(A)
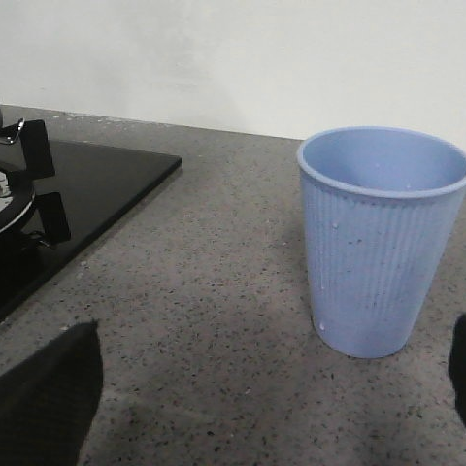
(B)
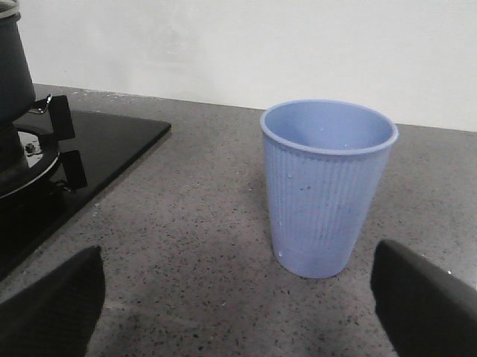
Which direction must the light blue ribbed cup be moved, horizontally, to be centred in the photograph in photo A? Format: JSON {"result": "left"}
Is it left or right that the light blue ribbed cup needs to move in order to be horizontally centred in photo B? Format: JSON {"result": "left"}
